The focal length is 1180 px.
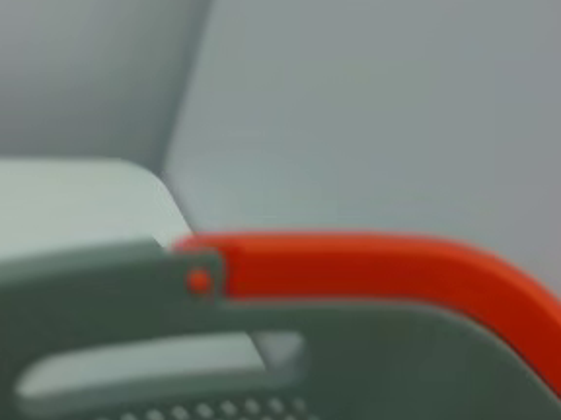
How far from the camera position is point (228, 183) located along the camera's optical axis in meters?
0.718

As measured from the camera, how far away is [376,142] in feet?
1.944

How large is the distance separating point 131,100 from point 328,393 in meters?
0.343

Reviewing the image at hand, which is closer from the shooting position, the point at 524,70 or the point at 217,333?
the point at 217,333

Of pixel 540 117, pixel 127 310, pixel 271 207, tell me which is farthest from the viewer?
pixel 271 207

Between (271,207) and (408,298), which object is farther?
(271,207)

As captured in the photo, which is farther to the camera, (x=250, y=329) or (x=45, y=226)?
(x=45, y=226)

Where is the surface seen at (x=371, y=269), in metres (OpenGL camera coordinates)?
(0.034, -0.022, -0.437)

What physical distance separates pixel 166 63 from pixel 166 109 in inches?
1.50

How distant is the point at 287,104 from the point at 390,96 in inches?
3.56

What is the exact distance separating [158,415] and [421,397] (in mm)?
108

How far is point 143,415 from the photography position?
16.61 inches

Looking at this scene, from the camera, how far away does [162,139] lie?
30.75 inches

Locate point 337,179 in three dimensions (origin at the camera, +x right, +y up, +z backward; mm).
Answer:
(30, 16, -623)

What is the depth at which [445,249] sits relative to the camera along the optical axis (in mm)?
457

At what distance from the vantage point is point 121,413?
1.366 feet

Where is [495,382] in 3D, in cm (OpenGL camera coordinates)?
(8.3, -6.7, -45.5)

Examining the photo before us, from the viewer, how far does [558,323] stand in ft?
1.464

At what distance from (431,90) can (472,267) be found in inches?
4.99

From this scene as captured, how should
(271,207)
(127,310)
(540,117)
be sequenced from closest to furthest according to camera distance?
(127,310), (540,117), (271,207)

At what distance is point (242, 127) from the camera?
699 millimetres

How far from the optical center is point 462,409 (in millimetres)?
463

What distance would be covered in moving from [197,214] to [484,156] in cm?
26.6
